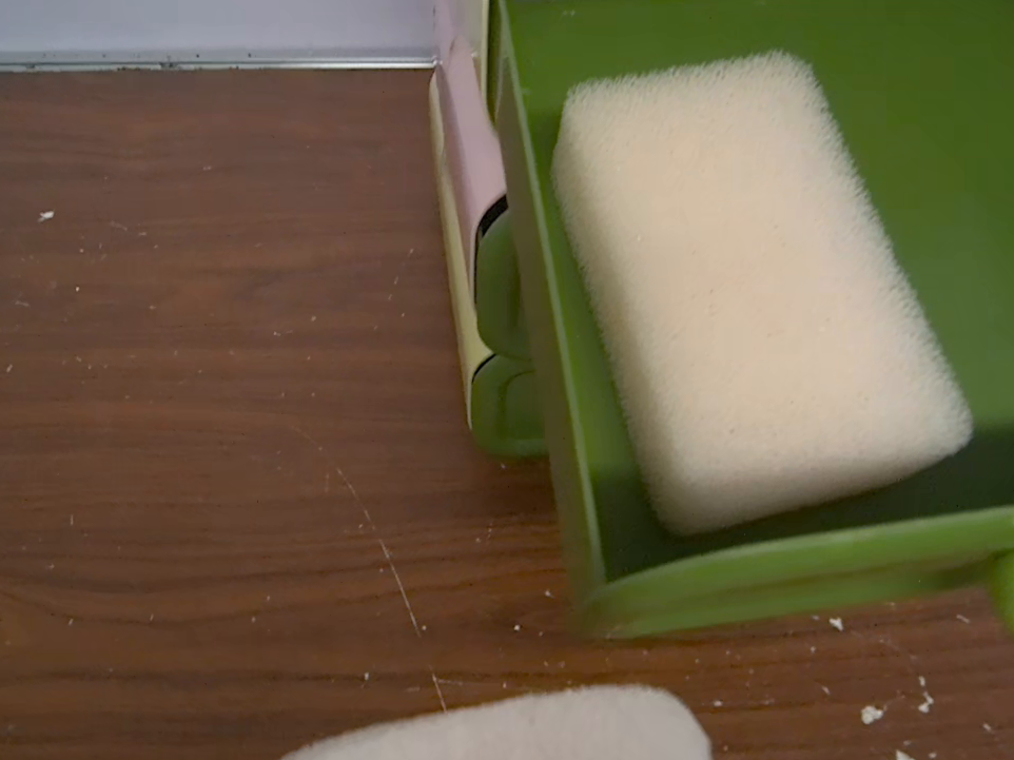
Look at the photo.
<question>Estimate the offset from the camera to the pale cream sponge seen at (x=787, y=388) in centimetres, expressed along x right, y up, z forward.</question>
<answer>(6.9, 0.9, 15.9)</answer>
